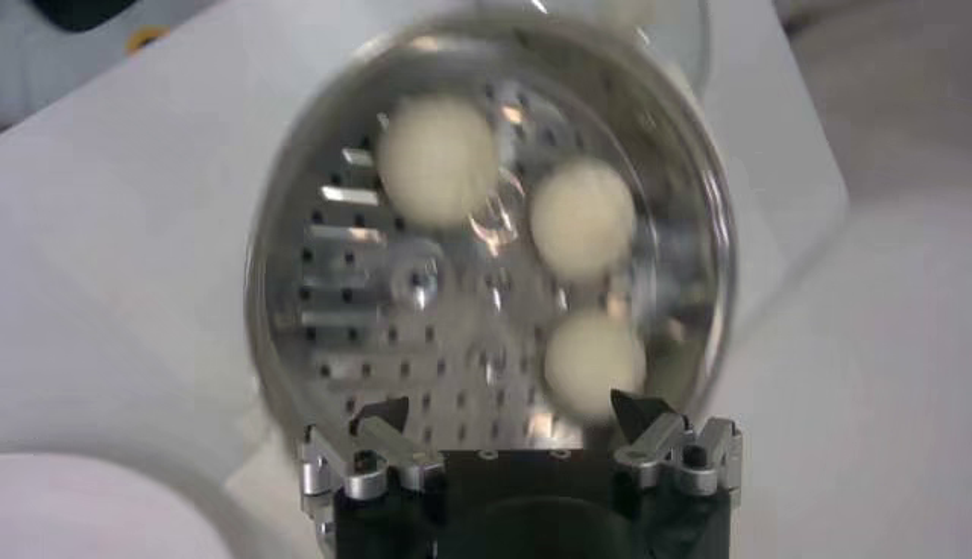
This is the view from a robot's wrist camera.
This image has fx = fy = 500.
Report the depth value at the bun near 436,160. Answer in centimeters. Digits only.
27.6

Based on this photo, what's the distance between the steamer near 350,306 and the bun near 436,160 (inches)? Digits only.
4.1

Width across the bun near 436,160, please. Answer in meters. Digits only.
0.071

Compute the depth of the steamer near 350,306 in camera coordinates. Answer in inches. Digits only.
12.1

